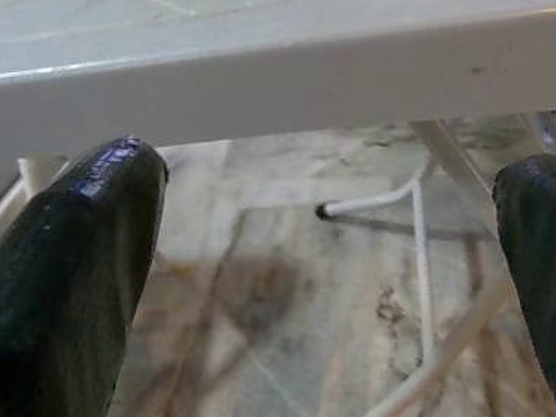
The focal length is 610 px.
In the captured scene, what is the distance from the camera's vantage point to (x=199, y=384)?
3.255ft

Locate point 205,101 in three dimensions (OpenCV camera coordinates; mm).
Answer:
(-30, -45, 252)

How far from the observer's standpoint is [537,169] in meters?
0.093

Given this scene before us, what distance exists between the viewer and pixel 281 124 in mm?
253

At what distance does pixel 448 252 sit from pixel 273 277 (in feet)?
1.015

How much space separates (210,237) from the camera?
4.018 ft

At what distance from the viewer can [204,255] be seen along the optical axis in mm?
1192

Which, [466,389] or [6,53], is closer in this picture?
[6,53]

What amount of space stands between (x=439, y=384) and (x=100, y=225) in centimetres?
88.9

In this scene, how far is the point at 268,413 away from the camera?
92.8cm

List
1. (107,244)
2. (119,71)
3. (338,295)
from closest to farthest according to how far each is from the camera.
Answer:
(107,244), (119,71), (338,295)

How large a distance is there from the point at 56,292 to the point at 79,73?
21.3 centimetres

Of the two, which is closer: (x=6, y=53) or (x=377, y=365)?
(x=6, y=53)

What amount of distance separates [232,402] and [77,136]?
0.749m

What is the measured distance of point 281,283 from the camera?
109.1cm

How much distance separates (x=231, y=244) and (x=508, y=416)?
0.576m

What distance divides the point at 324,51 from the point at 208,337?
0.885 meters

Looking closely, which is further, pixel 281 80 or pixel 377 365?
pixel 377 365

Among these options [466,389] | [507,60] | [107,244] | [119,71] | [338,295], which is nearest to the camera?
[107,244]

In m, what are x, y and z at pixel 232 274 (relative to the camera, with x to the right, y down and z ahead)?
(-0.083, 0.121, 1.138)

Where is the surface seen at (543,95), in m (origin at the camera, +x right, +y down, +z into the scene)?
(0.098, -0.042, 0.220)

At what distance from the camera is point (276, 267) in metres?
1.120

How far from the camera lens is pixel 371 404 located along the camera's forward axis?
89.3 cm
